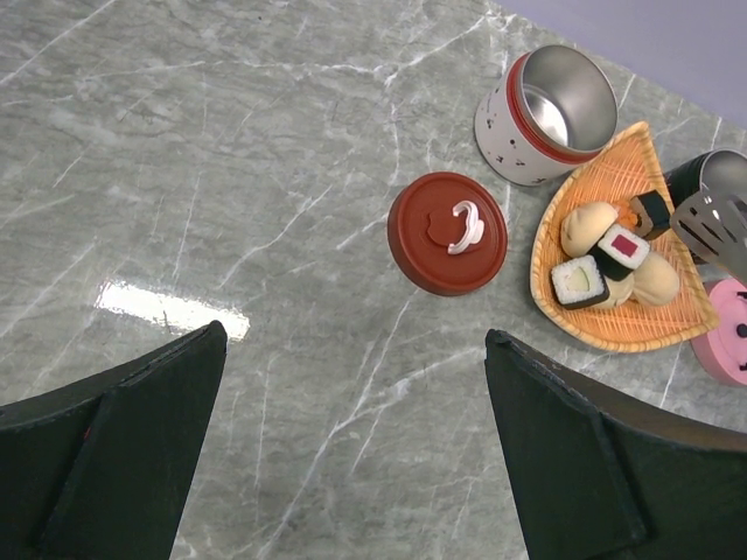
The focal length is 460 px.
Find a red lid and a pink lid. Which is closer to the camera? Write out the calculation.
Red lid: pixel (424, 226), depth ≈ 40.8 cm
Pink lid: pixel (719, 349), depth ≈ 49.2 cm
Comparison: 40.8 < 49.2
Closer to the camera: red lid
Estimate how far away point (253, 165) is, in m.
0.386
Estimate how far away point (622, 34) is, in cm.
52.7
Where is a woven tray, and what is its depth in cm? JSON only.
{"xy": [623, 172], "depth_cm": 47.4}
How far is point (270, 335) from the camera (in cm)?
36.3
